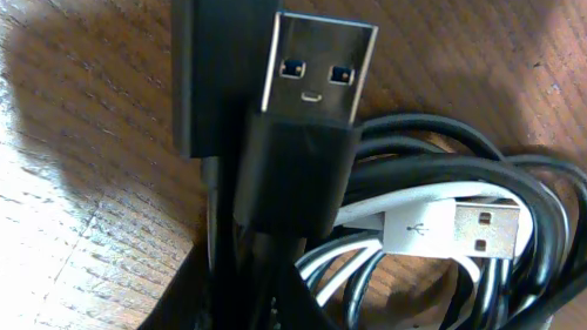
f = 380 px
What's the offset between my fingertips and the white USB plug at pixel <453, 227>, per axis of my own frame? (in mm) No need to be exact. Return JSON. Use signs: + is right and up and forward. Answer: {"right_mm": 53, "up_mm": 11, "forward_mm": 2}
